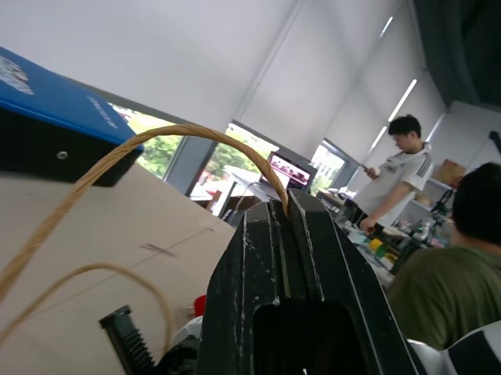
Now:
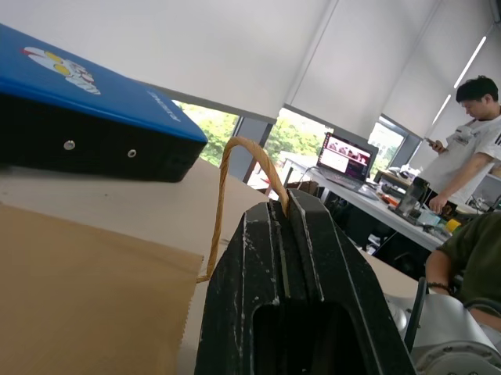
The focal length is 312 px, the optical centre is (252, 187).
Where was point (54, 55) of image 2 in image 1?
out of view
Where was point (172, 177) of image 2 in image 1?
[105, 182]
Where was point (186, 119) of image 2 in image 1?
[125, 126]
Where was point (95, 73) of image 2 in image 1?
[31, 72]
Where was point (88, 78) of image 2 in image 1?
[22, 77]
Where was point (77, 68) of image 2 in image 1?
[10, 65]
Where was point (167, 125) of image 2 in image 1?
[102, 131]
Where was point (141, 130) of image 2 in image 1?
[74, 134]
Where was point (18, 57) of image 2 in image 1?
out of view
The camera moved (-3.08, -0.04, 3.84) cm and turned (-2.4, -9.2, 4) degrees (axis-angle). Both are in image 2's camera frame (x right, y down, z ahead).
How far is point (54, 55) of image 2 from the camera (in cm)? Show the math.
Same point in image 1: out of view, so can't triangulate
Depth ≈ 41.0 cm
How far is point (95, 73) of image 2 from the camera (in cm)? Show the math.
Same point in image 1: (31, 72)
Lens distortion: small
Without the rotation = (31, 72) rotated by (2.4, 9.2, -4) degrees = (90, 81)
Parallax in y = 81 − 73 = 8 px, too small to triangulate
Depth ≈ 45.0 cm
